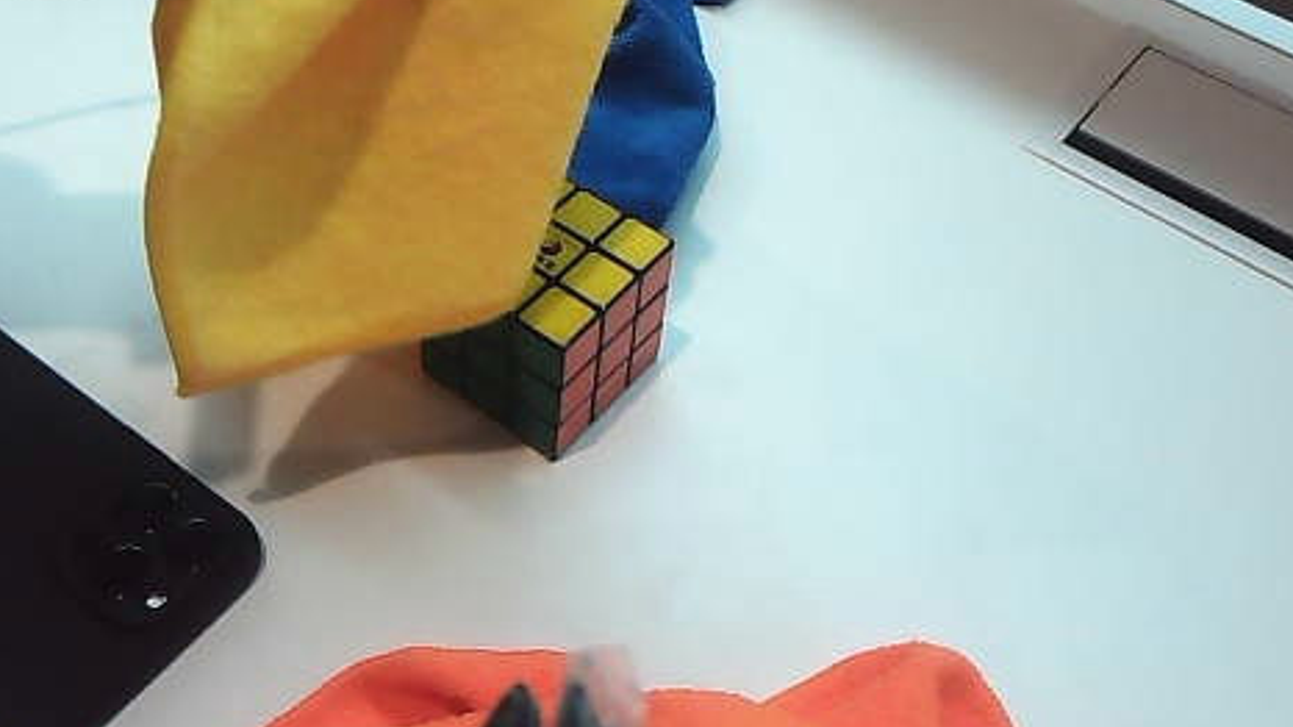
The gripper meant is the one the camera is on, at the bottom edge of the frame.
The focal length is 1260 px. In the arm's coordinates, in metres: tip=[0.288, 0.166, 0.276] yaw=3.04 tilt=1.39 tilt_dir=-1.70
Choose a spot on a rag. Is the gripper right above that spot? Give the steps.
Rag: pixel (364, 129)
Spot straight below the gripper: below the picture
Offset right in the picture: about -0.061 m
Offset up in the picture: about 0.207 m
Picture right, in the arm's axes = (cos(yaw), sin(yaw)) = (cos(3.04), sin(3.04)) = (-0.995, 0.101)
Picture up, in the arm's axes = (-sin(yaw), cos(yaw)) = (-0.101, -0.995)
Move = offset right * picture right + offset up * picture up = -0.061 * (-0.995, 0.101) + 0.207 * (-0.101, -0.995) = (0.040, -0.212) m
Target = tip + move = (0.288, 0.166) + (0.040, -0.212) = (0.328, -0.046) m
Length of the move = sqrt(0.040^2 + (-0.212)^2) = 0.216 m
Lined up (within 0.02 m)? 0.216 >= 0.02, so no
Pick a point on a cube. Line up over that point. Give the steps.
Cube: pixel (559, 320)
Spot straight below the gripper: below the picture
Offset right in the picture: about -0.008 m
Offset up in the picture: about 0.206 m
Picture right, in the arm's axes = (cos(yaw), sin(yaw)) = (cos(3.04), sin(3.04)) = (-0.995, 0.101)
Picture up, in the arm's axes = (-sin(yaw), cos(yaw)) = (-0.101, -0.995)
Move = offset right * picture right + offset up * picture up = -0.008 * (-0.995, 0.101) + 0.206 * (-0.101, -0.995) = (-0.013, -0.206) m
Target = tip + move = (0.288, 0.166) + (-0.013, -0.206) = (0.275, -0.040) m
Length of the move = sqrt((-0.013)^2 + (-0.206)^2) = 0.206 m
Already lined up (within 0.02 m)? 0.206 >= 0.02, so no
